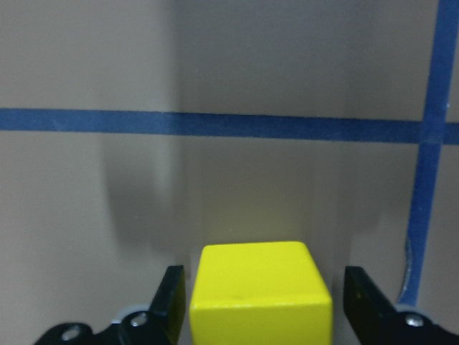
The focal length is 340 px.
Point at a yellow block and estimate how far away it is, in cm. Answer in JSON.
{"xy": [260, 292], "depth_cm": 12.3}
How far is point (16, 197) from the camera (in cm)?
16.3
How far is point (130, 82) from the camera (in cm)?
15.0
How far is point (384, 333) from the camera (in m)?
0.105
